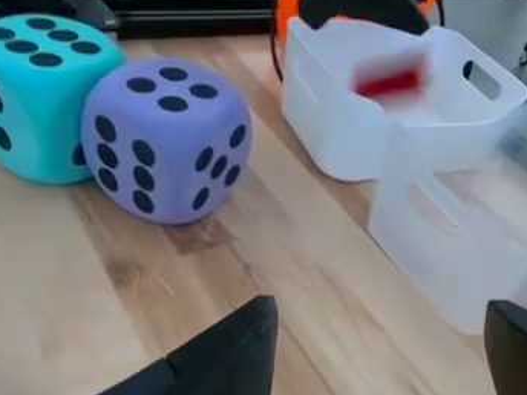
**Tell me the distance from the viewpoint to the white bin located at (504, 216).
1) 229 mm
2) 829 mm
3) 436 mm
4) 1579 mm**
3)

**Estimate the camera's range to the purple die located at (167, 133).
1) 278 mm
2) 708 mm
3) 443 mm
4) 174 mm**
1)

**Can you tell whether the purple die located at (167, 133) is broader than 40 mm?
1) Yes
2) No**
1)

